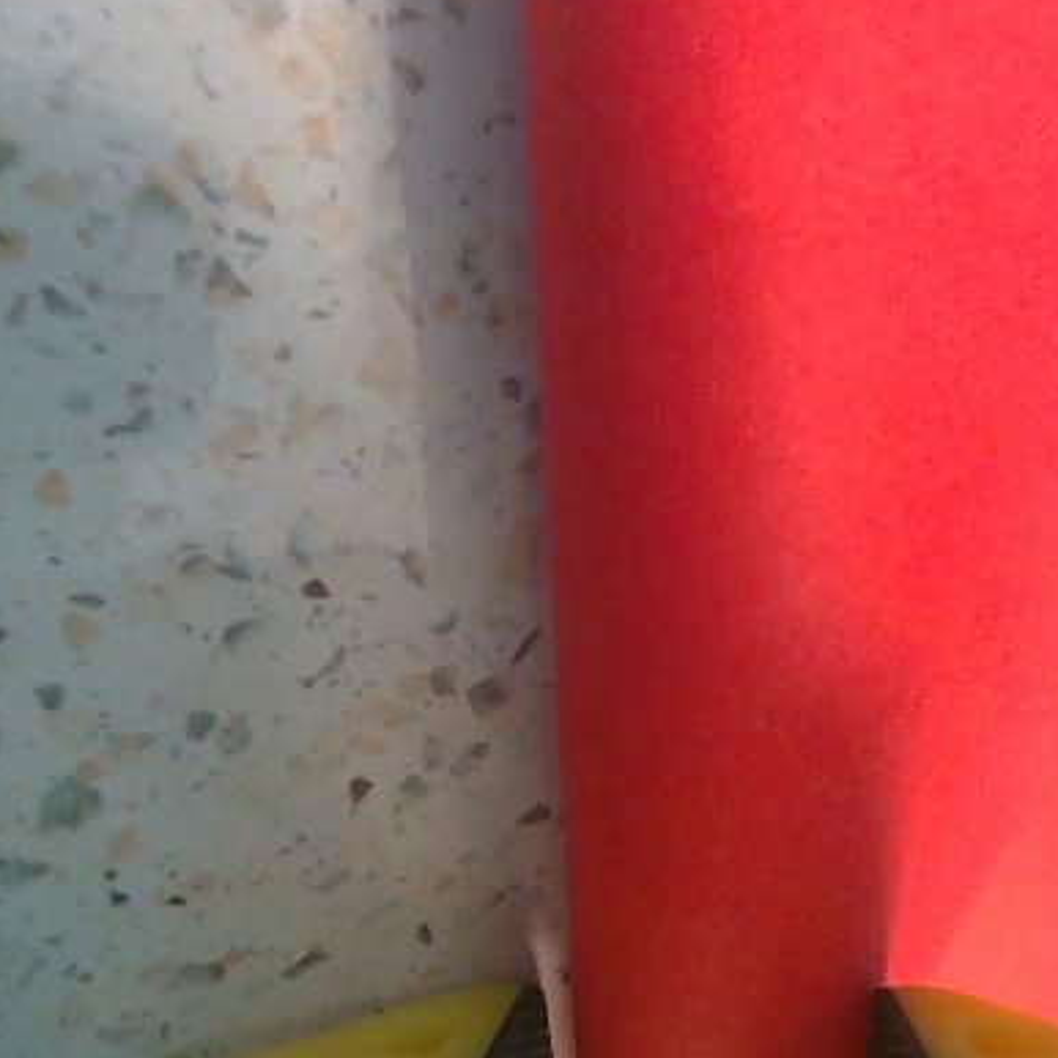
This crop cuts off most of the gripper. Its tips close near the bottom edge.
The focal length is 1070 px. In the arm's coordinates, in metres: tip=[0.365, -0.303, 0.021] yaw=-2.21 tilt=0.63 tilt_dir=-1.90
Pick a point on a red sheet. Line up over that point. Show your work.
Red sheet: at (883, 248)
Going straight down, the gripper lands at: (705, 1034)
Error right in the picture ≈ 0.007 m
Error up in the picture ≈ 0.064 m
Picture right, in the arm's axes = (cos(yaw), sin(yaw)) = (cos(-2.21), sin(-2.21)) = (-0.597, -0.803)
Picture up, in the arm's axes = (-sin(yaw), cos(yaw)) = (0.803, -0.597)
Move = error right * picture right + error up * picture up = 0.007 * (-0.597, -0.803) + 0.064 * (0.803, -0.597) = (0.047, -0.044) m
Goal = tip + move = (0.365, -0.303) + (0.047, -0.044) = (0.412, -0.347) m
Length of the move = sqrt(0.047^2 + (-0.044)^2) = 0.064 m
Lined up before moving (within 0.02 m)? 0.064 >= 0.02, so no
